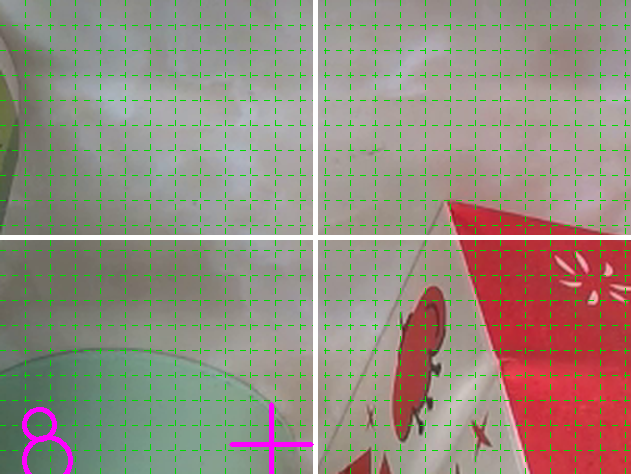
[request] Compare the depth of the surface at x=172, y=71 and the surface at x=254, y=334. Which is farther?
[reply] The surface at x=254, y=334.
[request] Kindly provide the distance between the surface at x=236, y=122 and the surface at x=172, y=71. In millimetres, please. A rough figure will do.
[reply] 18mm.
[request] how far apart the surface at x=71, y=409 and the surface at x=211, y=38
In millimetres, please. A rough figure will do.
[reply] 104mm.
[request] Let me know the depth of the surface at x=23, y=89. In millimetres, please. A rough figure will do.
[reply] 172mm.
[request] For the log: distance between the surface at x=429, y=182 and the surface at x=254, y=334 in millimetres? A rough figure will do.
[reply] 67mm.
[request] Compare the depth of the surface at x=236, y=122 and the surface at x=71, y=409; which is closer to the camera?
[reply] The surface at x=236, y=122.
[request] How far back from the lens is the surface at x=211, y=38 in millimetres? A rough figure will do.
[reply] 167mm.
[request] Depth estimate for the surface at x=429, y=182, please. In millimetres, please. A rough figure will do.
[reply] 193mm.
